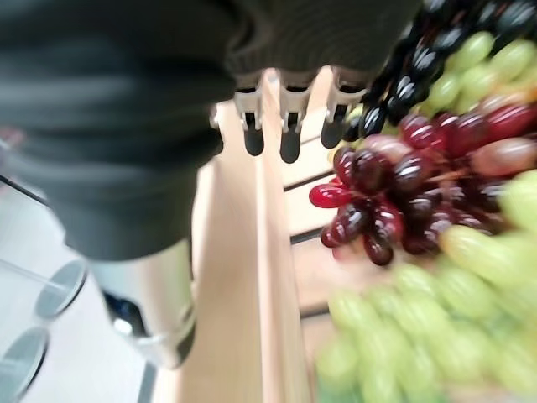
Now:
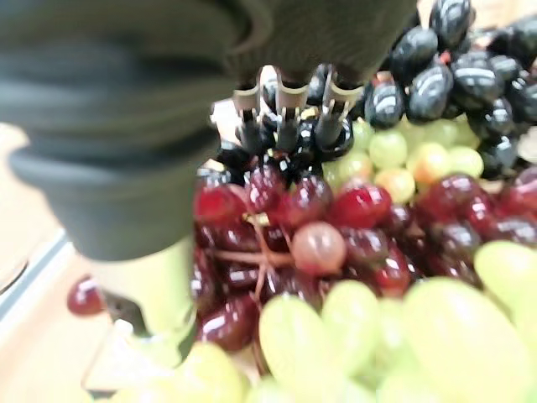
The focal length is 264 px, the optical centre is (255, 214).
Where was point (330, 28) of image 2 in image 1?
on the gripper
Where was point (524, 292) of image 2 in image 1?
out of view
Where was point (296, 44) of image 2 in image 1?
on the gripper
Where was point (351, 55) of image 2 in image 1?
on the gripper
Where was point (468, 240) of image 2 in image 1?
out of view
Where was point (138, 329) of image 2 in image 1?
on the gripper
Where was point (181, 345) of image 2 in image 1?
on the gripper
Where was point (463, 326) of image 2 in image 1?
out of view
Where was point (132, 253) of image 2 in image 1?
on the gripper
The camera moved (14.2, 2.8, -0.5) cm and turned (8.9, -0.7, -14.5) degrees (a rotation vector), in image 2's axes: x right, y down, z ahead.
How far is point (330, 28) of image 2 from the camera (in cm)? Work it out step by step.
Match in image 1: it moves with the camera, so can't triangulate
Depth by eye ≈ 6.5 cm
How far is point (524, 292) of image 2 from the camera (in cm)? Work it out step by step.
Match in image 1: out of view, so can't triangulate
Depth by eye ≈ 8.9 cm
